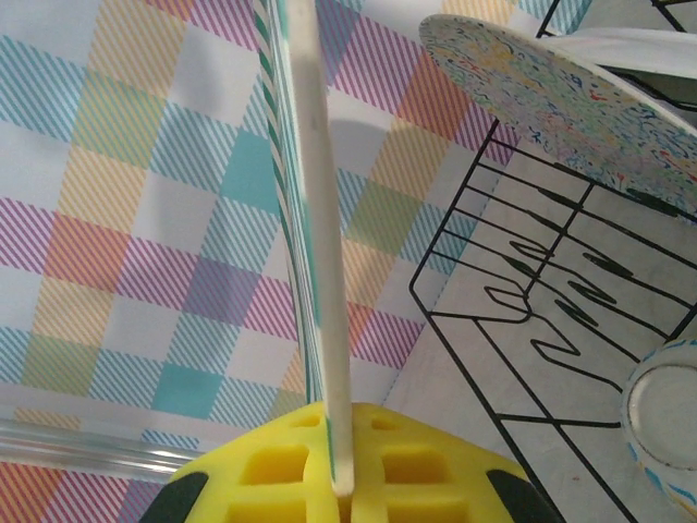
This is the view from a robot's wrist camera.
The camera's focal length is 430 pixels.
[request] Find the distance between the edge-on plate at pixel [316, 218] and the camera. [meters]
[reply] about 0.054 m
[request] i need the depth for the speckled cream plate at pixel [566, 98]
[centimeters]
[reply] about 24.4 cm
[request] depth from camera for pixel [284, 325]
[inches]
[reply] about 24.9 in
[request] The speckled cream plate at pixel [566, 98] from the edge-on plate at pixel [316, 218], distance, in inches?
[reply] about 9.7 in
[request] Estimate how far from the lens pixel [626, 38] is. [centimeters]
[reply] about 23.6 cm
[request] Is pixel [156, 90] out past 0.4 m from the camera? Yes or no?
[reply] yes
